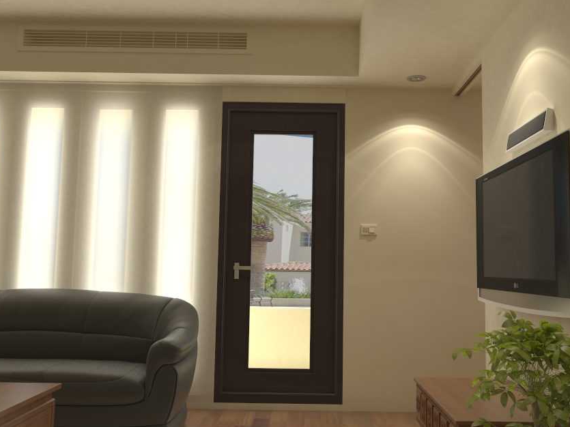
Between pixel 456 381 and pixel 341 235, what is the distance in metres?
1.78

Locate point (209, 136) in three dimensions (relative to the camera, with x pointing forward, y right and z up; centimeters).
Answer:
(497, -62, 63)

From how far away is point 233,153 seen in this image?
16.4 feet

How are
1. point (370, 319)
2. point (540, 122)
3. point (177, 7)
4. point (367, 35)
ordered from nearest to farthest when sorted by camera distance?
point (540, 122) → point (367, 35) → point (177, 7) → point (370, 319)

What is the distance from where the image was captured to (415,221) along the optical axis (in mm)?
4859

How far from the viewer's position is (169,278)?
4875mm

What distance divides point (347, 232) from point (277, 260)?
61cm

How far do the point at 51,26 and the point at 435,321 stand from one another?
3.81 meters

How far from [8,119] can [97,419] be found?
104 inches

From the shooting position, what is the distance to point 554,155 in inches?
99.0

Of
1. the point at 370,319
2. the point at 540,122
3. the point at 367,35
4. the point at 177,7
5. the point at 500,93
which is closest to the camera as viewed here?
the point at 540,122

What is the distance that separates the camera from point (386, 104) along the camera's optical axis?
495 cm

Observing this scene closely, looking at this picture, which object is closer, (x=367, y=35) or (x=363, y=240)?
(x=367, y=35)

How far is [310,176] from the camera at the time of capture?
16.3 ft

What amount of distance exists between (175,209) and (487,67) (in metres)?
2.60

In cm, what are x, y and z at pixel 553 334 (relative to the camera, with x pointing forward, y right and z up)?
(221, 99, -45)

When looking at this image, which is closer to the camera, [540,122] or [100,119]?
[540,122]

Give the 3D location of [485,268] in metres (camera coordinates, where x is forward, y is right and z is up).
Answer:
(3.50, 1.17, -0.32)

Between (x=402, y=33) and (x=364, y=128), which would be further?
(x=364, y=128)

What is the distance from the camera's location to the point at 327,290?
4.86m

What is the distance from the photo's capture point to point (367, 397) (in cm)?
475

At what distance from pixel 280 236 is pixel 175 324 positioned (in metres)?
1.11

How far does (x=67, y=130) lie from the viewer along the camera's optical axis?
5016mm
